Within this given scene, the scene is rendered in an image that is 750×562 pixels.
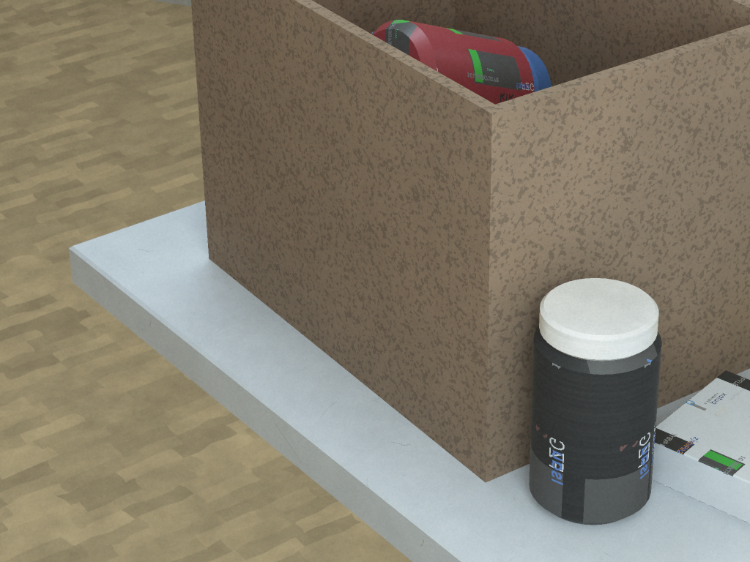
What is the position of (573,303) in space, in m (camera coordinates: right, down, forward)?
(0.100, 0.011, 0.956)

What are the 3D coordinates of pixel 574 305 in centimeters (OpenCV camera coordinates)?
(10.0, 1.2, 95.4)

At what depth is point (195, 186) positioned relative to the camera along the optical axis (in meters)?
3.314

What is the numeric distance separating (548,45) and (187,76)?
2.589 metres

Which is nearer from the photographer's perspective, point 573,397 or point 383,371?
point 573,397

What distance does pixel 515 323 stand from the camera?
984mm

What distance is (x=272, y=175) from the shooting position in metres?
1.126

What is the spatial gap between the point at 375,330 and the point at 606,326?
0.181m

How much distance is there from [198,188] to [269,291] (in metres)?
2.149

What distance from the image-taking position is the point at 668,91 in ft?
3.204

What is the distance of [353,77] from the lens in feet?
3.323

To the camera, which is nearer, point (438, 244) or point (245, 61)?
point (438, 244)

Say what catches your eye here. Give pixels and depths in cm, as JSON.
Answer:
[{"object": "jar", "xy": [594, 400], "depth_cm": 94.4}]

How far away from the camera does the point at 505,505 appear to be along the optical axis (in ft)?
3.302

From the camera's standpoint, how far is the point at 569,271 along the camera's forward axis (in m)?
0.991

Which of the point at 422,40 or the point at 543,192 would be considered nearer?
the point at 543,192

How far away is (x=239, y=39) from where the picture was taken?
111.0 cm

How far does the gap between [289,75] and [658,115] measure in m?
0.218
